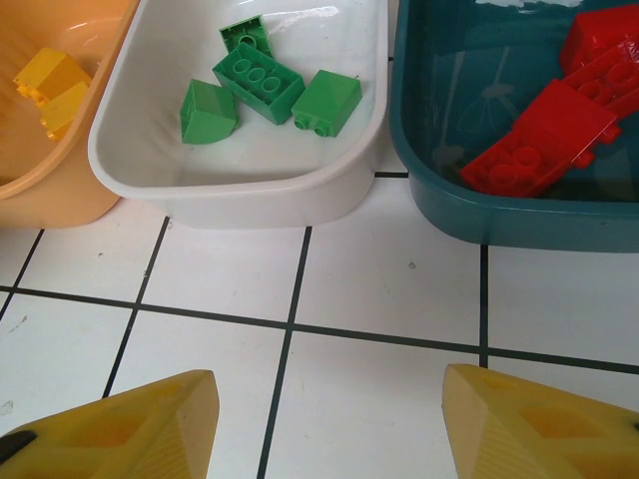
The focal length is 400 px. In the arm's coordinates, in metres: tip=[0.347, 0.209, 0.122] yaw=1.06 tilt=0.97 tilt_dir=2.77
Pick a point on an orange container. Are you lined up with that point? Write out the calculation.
Orange container: at (50, 187)
Spot straight below the gripper: (373, 421)
Offset right in the image ≈ -0.169 m
Offset up in the image ≈ 0.124 m
Image right, in the arm's axes = (cos(yaw), sin(yaw)) = (cos(1.06), sin(1.06)) = (0.489, 0.872)
Image up, in the arm's axes = (-sin(yaw), cos(yaw)) = (-0.872, 0.489)
Move = offset right · image right + offset up · image up = -0.169 · (0.489, 0.872) + 0.124 · (-0.872, 0.489) = (-0.191, -0.087) m
Goal = tip + move = (0.347, 0.209) + (-0.191, -0.087) = (0.156, 0.122) m
Distance to move = √((-0.191)² + (-0.087)²) = 0.210 m
Lined up (within 0.02 m)? 0.210 ≥ 0.02, so no
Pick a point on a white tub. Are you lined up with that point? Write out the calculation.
White tub: at (331, 175)
Spot straight below the gripper: (373, 421)
Offset right in the image ≈ -0.005 m
Offset up in the image ≈ 0.096 m
Image right, in the arm's axes = (cos(yaw), sin(yaw)) = (cos(1.06), sin(1.06)) = (0.489, 0.872)
Image up, in the arm's axes = (-sin(yaw), cos(yaw)) = (-0.872, 0.489)
Move = offset right · image right + offset up · image up = -0.005 · (0.489, 0.872) + 0.096 · (-0.872, 0.489) = (-0.086, 0.043) m
Goal = tip + move = (0.347, 0.209) + (-0.086, 0.043) = (0.261, 0.252) m
Distance to move = √((-0.086)² + 0.043²) = 0.096 m
Lined up (within 0.02 m)? 0.096 ≥ 0.02, so no
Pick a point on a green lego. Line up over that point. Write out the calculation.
Green lego: at (331, 97)
Spot straight below the gripper: (373, 421)
Offset right in the image ≈ -0.009 m
Offset up in the image ≈ 0.191 m
Image right, in the arm's axes = (cos(yaw), sin(yaw)) = (cos(1.06), sin(1.06)) = (0.489, 0.872)
Image up, in the arm's axes = (-sin(yaw), cos(yaw)) = (-0.872, 0.489)
Move = offset right · image right + offset up · image up = -0.009 · (0.489, 0.872) + 0.191 · (-0.872, 0.489) = (-0.171, 0.086) m
Goal = tip + move = (0.347, 0.209) + (-0.171, 0.086) = (0.176, 0.295) m
Distance to move = √((-0.171)² + 0.086²) = 0.191 m
Lined up to begin with (within 0.02 m)? 0.191 ≥ 0.02, so no
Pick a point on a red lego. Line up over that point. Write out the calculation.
Red lego: at (553, 137)
Spot straight below the gripper: (373, 421)
Offset right in the image ≈ 0.108 m
Offset up in the image ≈ 0.131 m
Image right, in the arm's axes = (cos(yaw), sin(yaw)) = (cos(1.06), sin(1.06)) = (0.489, 0.872)
Image up, in the arm's axes = (-sin(yaw), cos(yaw)) = (-0.872, 0.489)
Move = offset right · image right + offset up · image up = 0.108 · (0.489, 0.872) + 0.131 · (-0.872, 0.489) = (-0.061, 0.158) m
Goal = tip + move = (0.347, 0.209) + (-0.061, 0.158) = (0.286, 0.367) m
Distance to move = √((-0.061)² + 0.158²) = 0.169 m
Lined up to begin with (within 0.02 m)? 0.169 ≥ 0.02, so no
